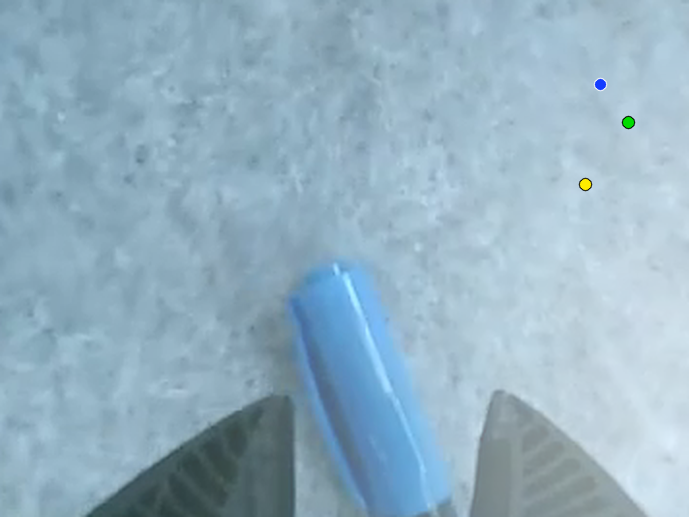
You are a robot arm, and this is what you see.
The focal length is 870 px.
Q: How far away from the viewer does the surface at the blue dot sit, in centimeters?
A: Approx. 16.2 cm.
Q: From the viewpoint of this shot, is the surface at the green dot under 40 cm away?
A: Yes.
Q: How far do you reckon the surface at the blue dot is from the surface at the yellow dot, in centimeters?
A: Approx. 1.9 cm.
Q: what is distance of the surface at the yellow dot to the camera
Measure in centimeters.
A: Approx. 16.1 cm.
